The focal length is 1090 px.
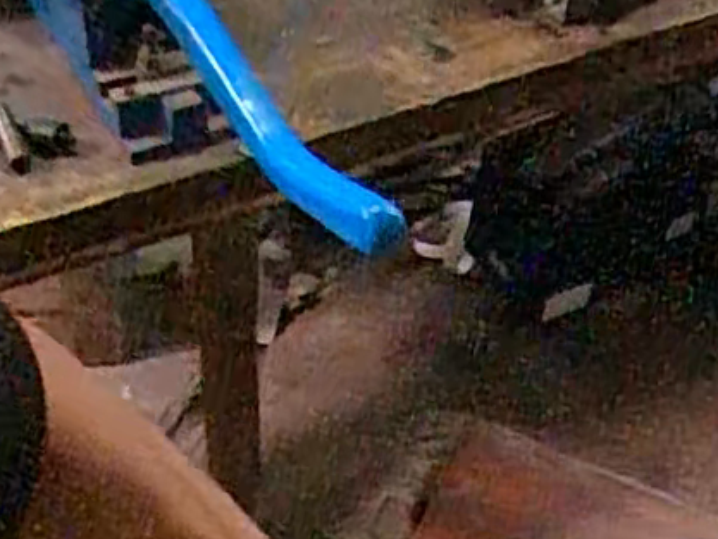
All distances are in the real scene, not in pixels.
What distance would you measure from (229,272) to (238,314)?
0.069m

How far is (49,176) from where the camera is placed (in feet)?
3.209

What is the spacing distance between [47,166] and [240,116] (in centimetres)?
22.6

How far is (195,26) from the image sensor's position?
2.801 ft

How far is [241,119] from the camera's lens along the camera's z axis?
846mm

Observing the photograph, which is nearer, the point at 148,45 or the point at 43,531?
the point at 148,45

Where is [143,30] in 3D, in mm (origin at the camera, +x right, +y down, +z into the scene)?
(-178, -197, 900)

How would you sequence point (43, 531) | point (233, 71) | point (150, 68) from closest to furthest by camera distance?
point (233, 71) → point (150, 68) → point (43, 531)

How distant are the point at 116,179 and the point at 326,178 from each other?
327mm

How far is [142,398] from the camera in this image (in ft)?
4.302

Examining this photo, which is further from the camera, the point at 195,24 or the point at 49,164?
the point at 49,164

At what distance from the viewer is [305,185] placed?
763mm

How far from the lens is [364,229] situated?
717 millimetres

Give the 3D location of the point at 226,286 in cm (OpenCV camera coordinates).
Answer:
(-16.3, 2.1, 134.0)

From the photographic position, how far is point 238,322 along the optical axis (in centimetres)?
137.7

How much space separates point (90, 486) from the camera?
141.7cm

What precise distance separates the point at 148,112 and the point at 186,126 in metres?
0.044

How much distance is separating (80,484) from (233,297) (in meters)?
0.325

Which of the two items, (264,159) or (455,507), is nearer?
(264,159)

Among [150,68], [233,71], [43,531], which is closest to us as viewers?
[233,71]

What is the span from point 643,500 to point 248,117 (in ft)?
3.133

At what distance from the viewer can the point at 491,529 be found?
4.901 ft

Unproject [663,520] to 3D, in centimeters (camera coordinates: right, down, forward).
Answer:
(41.8, 34.5, 150.3)
